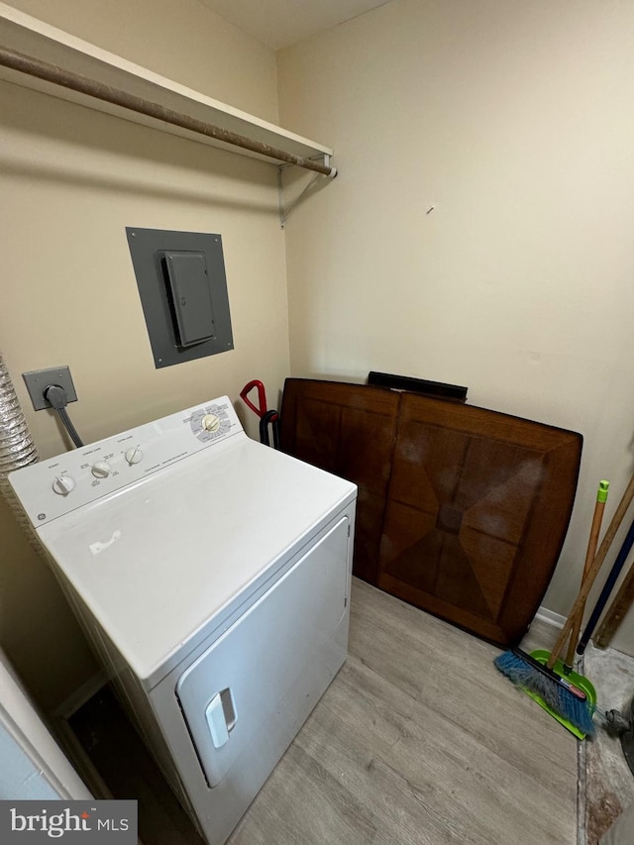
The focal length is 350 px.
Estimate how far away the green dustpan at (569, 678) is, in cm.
139.7
